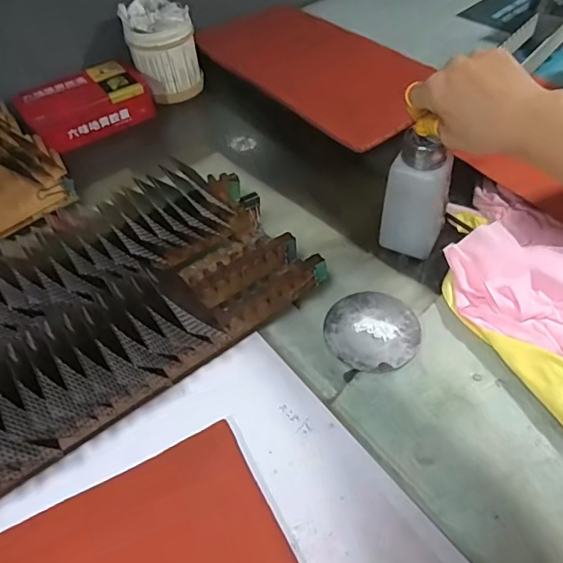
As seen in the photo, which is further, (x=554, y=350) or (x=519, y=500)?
(x=554, y=350)

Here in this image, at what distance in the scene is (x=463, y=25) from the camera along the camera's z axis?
2.580 ft

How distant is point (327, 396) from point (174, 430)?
12.8cm

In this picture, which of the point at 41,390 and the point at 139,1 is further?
the point at 139,1

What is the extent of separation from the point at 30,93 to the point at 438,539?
71.3cm

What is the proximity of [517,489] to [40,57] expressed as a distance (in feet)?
4.105

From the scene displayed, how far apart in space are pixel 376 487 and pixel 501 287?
0.209 m

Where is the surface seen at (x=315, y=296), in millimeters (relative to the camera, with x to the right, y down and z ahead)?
(34, 15, 506)

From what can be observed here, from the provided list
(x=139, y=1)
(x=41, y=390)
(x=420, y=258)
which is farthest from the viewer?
(x=139, y=1)

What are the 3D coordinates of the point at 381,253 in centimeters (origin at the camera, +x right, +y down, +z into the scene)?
(10.4, -3.0, 51.9)

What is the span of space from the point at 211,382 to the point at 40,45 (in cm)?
109.1

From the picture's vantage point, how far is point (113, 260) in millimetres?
427

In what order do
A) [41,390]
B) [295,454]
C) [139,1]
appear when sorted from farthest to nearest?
[139,1]
[295,454]
[41,390]

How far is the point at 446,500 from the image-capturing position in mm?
366

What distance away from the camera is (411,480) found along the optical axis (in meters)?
0.377

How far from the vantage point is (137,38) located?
2.253 ft

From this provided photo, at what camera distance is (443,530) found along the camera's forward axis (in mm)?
353

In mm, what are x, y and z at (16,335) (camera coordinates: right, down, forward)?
(-197, 40, 384)

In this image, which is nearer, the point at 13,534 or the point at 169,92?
the point at 13,534

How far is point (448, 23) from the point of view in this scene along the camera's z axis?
0.795 meters

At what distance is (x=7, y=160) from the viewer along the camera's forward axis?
52.2 centimetres

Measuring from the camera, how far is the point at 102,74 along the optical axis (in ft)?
2.354

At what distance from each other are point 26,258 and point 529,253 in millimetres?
446
